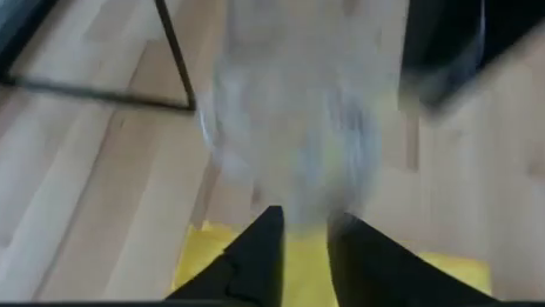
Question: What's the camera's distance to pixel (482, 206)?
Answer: 302 mm

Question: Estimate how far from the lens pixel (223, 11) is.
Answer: 424 mm

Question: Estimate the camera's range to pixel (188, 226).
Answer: 296 mm

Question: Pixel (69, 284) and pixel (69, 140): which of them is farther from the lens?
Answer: Pixel (69, 140)

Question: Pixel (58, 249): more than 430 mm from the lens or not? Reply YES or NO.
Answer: NO

